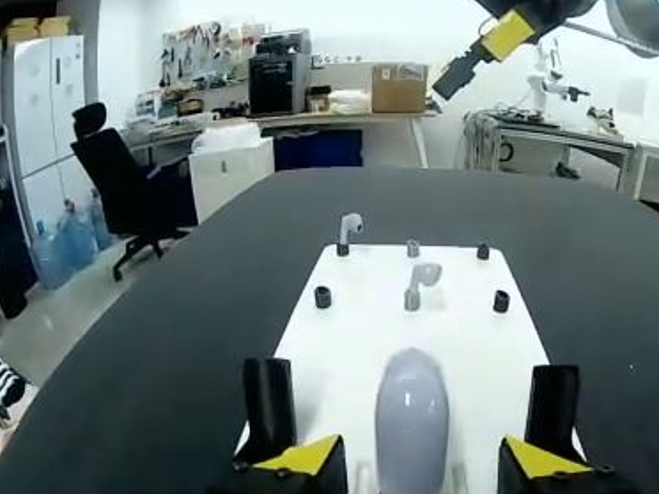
- d(the pale lilac earbud case at 411,424, pixel 395,108): 2.5 m
- range to the white board at 459,328: 0.2 m
- measured depth of the pale lilac earbud case at 411,424: 0.1 m
- pixel 225,57 depth from viewpoint: 3.0 m
- the white board at 459,328 to pixel 617,170 straight line: 2.6 m
